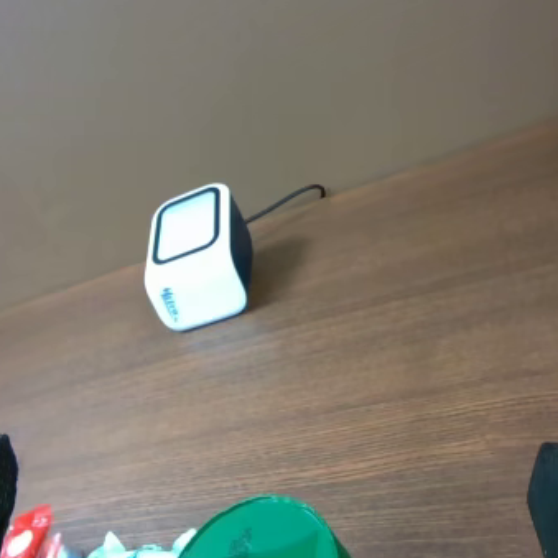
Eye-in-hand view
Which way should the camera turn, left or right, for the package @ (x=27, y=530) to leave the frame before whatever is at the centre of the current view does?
right
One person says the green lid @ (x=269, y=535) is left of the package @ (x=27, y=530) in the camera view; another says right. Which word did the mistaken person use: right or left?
left
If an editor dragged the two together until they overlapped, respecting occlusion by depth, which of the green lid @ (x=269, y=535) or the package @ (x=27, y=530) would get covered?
the package
